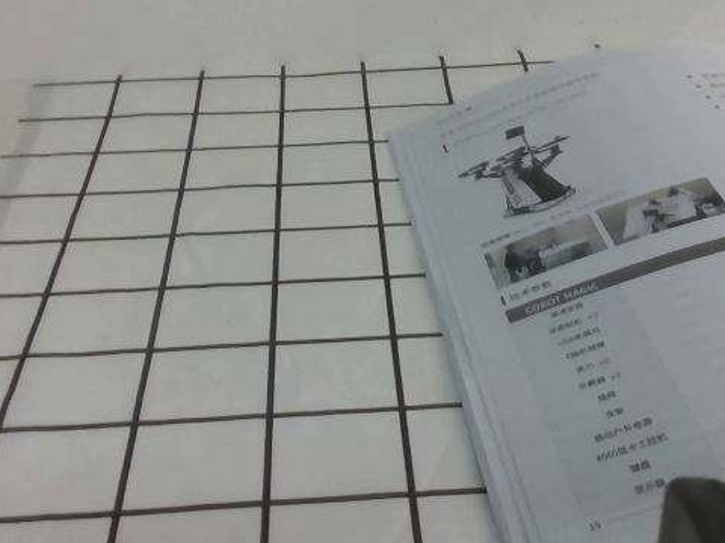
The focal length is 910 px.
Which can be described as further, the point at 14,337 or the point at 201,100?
the point at 201,100

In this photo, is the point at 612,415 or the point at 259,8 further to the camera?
the point at 259,8

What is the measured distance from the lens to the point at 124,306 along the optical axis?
408 millimetres

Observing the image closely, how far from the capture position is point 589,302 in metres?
0.362

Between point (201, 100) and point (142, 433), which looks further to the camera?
point (201, 100)

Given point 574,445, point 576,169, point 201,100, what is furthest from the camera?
point 201,100

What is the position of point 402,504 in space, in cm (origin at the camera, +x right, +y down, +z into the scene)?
(1.4, 8.2, 31.6)

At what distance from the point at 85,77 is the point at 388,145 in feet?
0.691

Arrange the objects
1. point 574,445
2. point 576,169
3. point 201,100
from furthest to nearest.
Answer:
point 201,100
point 576,169
point 574,445

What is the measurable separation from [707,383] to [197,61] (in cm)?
39.2

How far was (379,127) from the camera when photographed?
52.4 centimetres

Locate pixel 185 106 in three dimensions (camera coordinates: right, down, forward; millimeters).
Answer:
(-106, -98, 552)

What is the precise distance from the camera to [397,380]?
36.3 centimetres

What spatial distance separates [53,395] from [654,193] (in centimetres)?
26.4

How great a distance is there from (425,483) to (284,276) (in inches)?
5.33

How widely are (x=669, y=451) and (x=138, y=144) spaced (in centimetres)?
34.1

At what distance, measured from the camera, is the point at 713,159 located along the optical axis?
40.2cm

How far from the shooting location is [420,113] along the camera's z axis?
534 mm

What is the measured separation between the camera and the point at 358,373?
36.8cm

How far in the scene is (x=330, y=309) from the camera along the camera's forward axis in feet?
1.314

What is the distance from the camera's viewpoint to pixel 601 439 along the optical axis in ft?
1.041

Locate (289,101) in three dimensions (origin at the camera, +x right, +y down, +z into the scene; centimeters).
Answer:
(-4.4, -10.2, 55.3)

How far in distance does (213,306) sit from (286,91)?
7.98 inches
